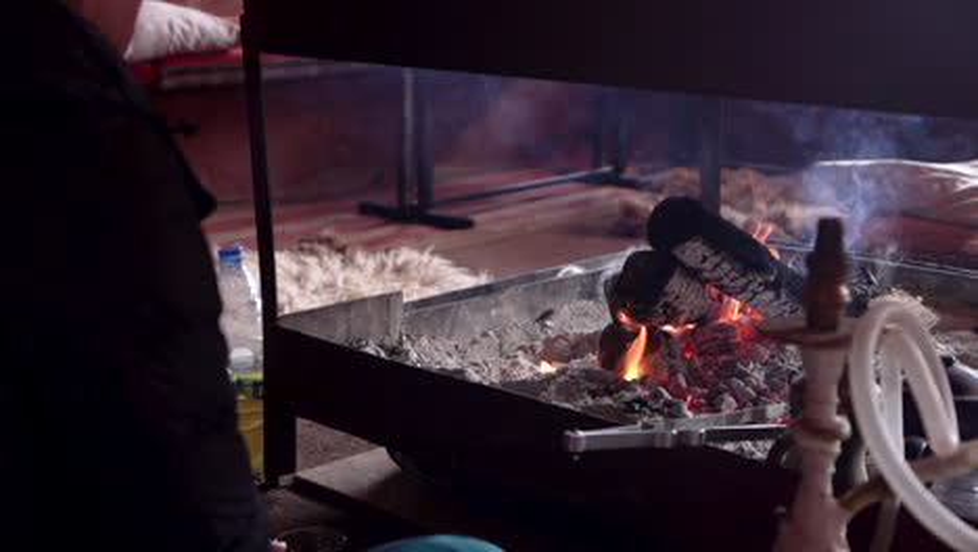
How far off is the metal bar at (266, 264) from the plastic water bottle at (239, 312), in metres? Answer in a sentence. The distance from the plastic water bottle at (239, 312) to the metal bar at (266, 264) is 0.52 m.
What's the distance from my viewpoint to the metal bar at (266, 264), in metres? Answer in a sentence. The camera is separated from the metal bar at (266, 264) by 2.46 m.
